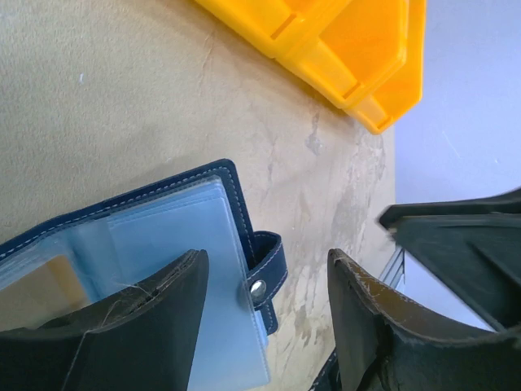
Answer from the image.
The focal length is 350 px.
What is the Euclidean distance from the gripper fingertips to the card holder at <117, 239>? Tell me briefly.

About 6.2 centimetres straight-line.

